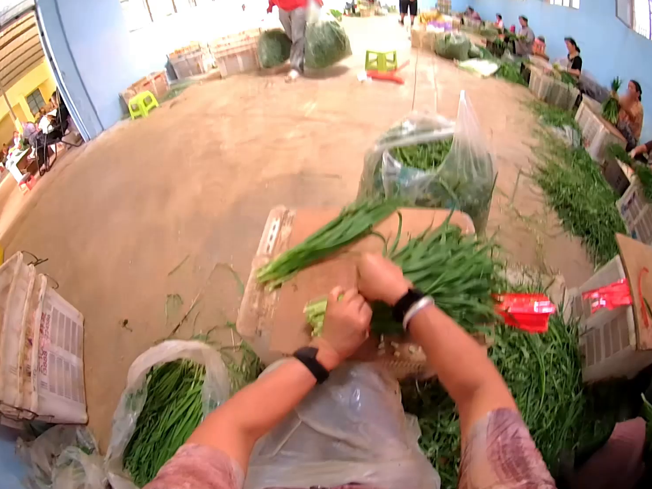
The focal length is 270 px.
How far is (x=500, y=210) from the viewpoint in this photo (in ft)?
3.698

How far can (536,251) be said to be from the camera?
3.246 feet

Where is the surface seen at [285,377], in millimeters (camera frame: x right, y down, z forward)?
(-54, 185, 339)

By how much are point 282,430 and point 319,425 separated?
0.198 ft

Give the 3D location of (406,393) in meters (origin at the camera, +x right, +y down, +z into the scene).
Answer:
(0.240, 0.438, 0.678)

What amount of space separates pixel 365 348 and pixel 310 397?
13.9 cm

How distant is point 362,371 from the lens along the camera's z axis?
1.474 ft

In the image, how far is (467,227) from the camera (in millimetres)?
657

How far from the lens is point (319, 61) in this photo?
7.158 ft

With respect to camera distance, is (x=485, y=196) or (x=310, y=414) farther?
(x=485, y=196)

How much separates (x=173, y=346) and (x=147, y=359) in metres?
0.083

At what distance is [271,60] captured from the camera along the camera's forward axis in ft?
7.518

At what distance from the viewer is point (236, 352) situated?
2.754ft

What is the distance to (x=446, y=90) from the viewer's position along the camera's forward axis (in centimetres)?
200.2

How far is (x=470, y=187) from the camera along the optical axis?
73.8 centimetres

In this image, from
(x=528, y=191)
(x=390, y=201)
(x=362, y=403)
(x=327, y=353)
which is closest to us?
(x=327, y=353)

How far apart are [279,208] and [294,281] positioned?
236mm

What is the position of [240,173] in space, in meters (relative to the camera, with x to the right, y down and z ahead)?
(-0.483, -0.402, 1.431)

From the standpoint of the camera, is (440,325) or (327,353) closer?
(440,325)

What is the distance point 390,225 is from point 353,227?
9.5 centimetres

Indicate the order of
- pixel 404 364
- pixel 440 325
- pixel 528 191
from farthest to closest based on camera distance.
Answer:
pixel 528 191 > pixel 404 364 > pixel 440 325

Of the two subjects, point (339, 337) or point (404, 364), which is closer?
point (339, 337)

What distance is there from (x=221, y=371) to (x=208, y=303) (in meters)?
0.397
